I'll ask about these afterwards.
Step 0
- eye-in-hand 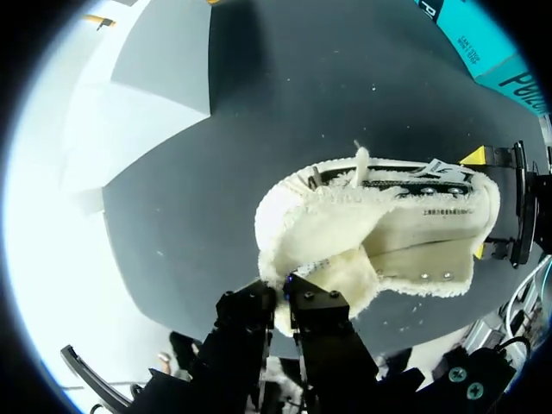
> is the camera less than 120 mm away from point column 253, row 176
no
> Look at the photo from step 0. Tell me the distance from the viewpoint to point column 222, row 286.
approx. 230 mm
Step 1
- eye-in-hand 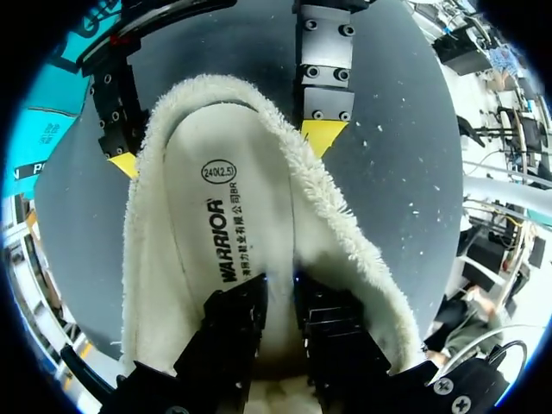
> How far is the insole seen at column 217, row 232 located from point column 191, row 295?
approx. 54 mm
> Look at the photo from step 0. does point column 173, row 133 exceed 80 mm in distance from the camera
yes
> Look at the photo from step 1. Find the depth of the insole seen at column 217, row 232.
approx. 90 mm
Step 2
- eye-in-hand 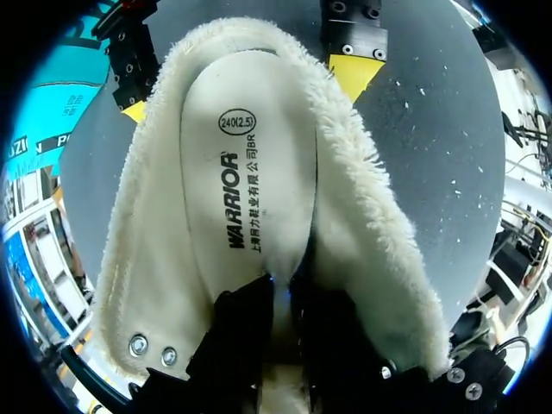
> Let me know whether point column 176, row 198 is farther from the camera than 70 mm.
yes
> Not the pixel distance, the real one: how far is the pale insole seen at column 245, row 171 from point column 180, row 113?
approx. 49 mm
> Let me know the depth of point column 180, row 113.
approx. 73 mm
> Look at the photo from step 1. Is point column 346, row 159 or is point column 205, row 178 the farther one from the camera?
point column 346, row 159
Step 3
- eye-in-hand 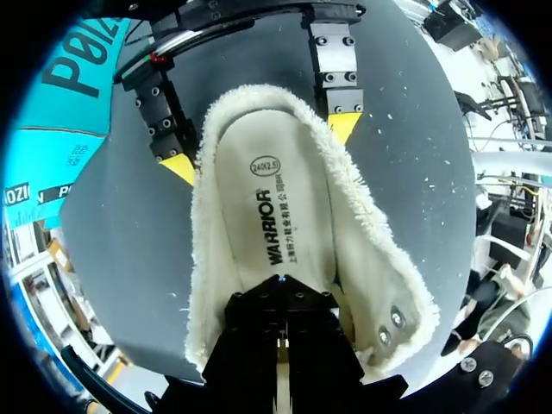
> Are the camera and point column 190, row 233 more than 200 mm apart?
no
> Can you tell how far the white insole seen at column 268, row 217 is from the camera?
approx. 104 mm
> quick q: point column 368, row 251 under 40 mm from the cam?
no
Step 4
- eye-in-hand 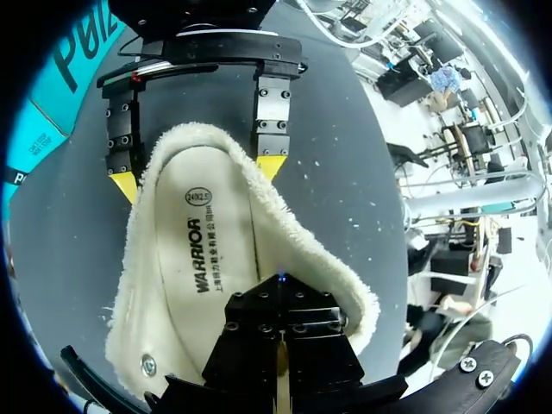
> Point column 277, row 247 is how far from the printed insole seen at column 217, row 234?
approx. 38 mm
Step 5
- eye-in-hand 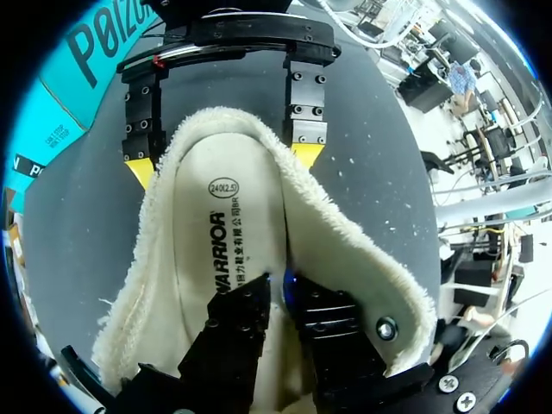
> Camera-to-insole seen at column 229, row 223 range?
approx. 96 mm
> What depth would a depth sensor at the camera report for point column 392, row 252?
approx. 150 mm
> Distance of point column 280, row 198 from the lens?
approx. 98 mm
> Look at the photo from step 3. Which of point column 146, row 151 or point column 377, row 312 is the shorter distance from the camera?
point column 377, row 312
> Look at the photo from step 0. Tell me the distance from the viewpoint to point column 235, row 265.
approx. 218 mm
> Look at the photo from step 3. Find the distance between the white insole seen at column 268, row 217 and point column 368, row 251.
approx. 57 mm
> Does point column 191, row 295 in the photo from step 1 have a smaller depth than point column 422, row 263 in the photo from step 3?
yes
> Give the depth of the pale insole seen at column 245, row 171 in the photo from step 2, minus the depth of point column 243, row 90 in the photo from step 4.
-65 mm
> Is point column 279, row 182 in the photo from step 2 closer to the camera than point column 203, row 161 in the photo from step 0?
yes
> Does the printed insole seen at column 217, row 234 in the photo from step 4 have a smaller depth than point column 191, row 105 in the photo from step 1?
no
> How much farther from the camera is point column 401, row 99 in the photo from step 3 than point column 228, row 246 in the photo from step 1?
22 mm
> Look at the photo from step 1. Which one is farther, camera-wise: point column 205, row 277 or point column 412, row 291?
point column 412, row 291
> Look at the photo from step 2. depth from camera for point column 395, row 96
approx. 74 mm
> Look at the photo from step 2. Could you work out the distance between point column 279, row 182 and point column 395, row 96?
approx. 86 mm
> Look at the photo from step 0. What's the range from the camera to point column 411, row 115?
approx. 138 mm
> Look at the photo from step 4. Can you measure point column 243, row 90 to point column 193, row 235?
approx. 148 mm
